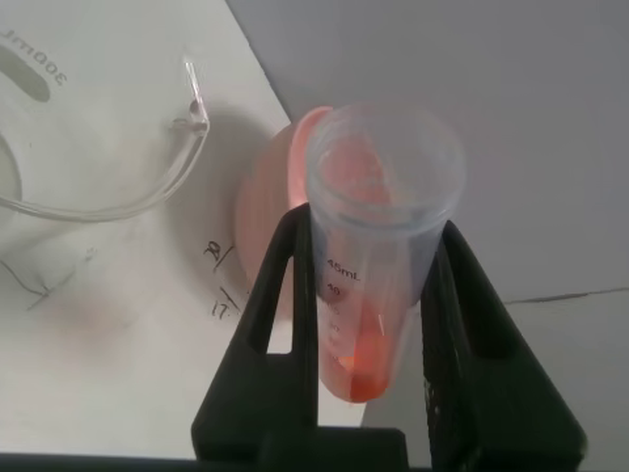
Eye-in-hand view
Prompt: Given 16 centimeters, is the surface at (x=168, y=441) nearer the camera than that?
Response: No.

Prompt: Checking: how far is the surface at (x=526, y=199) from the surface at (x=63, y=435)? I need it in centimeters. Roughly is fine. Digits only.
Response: 35

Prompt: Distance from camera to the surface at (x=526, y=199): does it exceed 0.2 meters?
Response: Yes.

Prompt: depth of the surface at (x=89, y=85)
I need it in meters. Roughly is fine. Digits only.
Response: 0.22

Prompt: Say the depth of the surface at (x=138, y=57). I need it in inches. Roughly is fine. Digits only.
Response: 10

